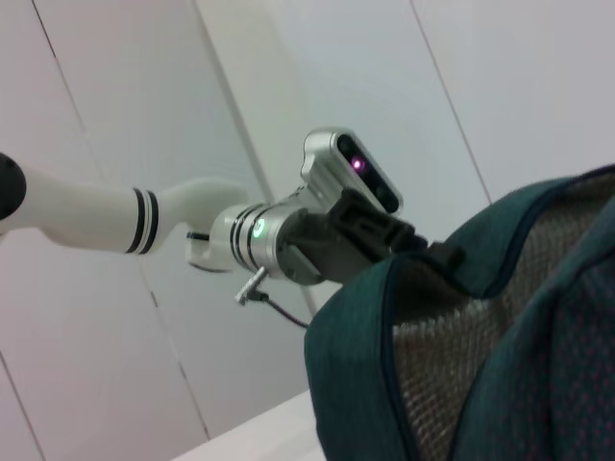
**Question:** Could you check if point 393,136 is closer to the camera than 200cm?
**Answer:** Yes

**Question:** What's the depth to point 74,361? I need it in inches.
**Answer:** Maybe 47.7in.

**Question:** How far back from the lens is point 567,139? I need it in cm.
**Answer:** Point 567,139 sits about 61.8cm away.

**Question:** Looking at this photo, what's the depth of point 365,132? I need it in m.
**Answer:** The camera is 0.905m from point 365,132.

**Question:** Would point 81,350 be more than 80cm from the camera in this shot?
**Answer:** Yes

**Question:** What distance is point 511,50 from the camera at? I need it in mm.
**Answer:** I'd say 628mm.

